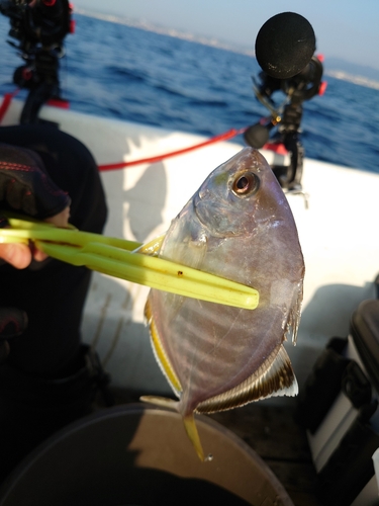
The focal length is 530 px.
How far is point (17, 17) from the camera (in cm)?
69.8
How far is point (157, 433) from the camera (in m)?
0.577
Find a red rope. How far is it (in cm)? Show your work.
Position in the image: (174, 153)
Opposite edges: (99, 169), (245, 130)
Apparent span = √((245 − 99)² + (169 − 130)²) = 151 px
Actual span ≈ 21.0 cm
Distance from the camera = focal length × actual span / apparent span = 530 × 21.0 / 151 = 73.7 cm
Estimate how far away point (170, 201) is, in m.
0.765
